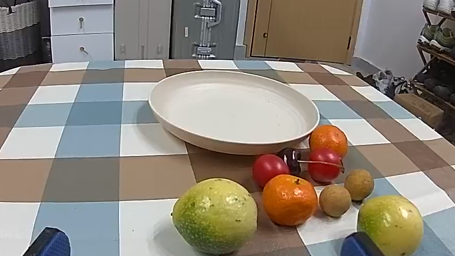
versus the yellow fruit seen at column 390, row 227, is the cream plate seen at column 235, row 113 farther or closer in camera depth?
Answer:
farther
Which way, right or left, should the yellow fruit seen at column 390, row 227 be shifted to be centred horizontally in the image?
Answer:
left
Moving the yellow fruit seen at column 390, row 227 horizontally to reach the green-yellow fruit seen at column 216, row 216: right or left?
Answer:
left
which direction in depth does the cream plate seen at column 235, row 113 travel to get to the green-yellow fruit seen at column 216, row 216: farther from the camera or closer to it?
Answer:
closer
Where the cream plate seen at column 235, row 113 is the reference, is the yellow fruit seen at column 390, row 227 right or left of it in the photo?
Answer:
right
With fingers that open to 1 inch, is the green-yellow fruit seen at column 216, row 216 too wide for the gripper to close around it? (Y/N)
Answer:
Y
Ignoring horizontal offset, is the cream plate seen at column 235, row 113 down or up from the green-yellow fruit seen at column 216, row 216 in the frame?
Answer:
up
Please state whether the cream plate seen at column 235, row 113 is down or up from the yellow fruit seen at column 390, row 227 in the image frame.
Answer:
up
